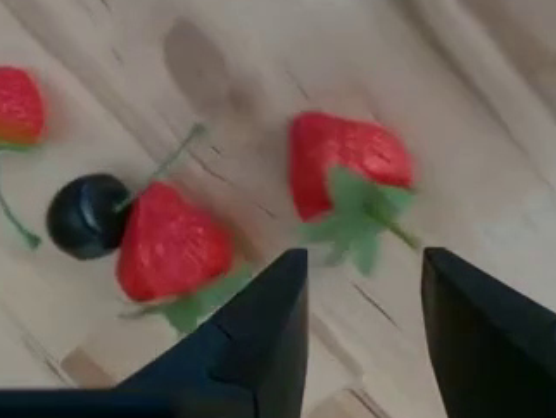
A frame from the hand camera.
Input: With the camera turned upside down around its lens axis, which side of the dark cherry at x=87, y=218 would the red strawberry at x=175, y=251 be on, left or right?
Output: left
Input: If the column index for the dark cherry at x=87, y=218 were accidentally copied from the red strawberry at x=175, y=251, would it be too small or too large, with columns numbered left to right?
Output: too large
